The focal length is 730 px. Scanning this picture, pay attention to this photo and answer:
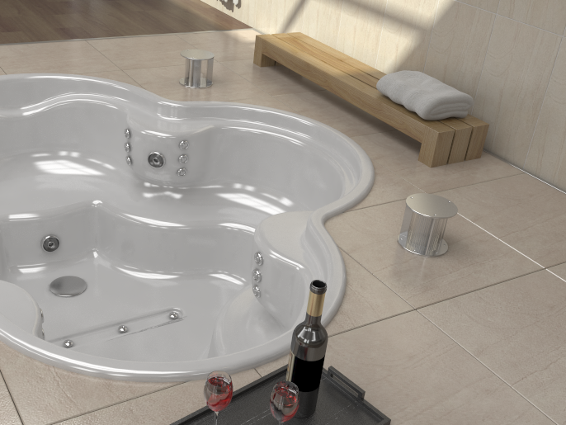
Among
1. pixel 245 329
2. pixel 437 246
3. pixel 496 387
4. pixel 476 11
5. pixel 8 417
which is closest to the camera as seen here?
pixel 8 417

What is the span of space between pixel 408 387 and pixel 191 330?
1273 millimetres

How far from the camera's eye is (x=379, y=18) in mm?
3323

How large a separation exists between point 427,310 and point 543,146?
1.11 m

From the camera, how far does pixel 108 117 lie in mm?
3113

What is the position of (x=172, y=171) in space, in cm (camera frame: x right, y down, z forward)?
(-45, -17, 294)

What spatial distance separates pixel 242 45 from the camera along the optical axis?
3.88 m

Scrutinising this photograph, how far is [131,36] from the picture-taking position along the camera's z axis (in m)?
3.81

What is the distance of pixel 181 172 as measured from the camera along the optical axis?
2953mm

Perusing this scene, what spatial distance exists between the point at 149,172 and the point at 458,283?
1.42 meters

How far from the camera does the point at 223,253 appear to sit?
3040 millimetres

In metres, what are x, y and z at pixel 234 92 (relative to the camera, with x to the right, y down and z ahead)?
(-0.21, -0.52, 3.22)

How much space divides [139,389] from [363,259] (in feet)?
2.67

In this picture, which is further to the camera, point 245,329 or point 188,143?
point 188,143

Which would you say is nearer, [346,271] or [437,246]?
[346,271]

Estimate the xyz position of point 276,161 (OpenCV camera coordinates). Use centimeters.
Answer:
(-3, -21, 303)

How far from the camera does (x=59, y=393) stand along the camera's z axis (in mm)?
1480

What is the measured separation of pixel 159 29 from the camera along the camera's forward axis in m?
4.00

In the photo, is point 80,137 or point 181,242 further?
point 80,137

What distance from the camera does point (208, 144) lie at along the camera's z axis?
2998 millimetres

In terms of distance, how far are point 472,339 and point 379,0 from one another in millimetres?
1945

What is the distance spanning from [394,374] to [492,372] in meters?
0.24

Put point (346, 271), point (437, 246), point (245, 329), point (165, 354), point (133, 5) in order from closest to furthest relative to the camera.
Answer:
point (346, 271), point (437, 246), point (245, 329), point (165, 354), point (133, 5)
